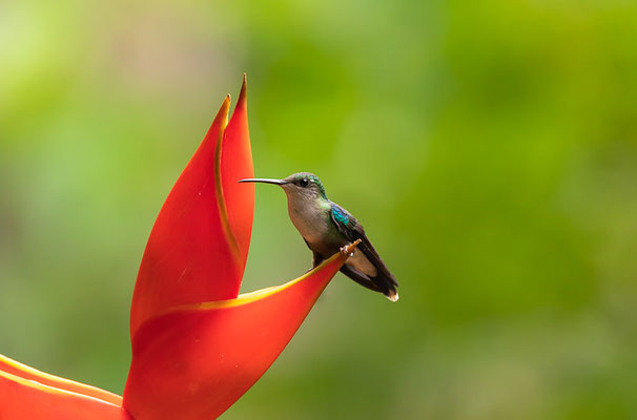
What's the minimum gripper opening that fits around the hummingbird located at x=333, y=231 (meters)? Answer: About 0.023 meters, judging by the image.
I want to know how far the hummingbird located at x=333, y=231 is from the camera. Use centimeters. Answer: Roughly 47.3 centimeters.
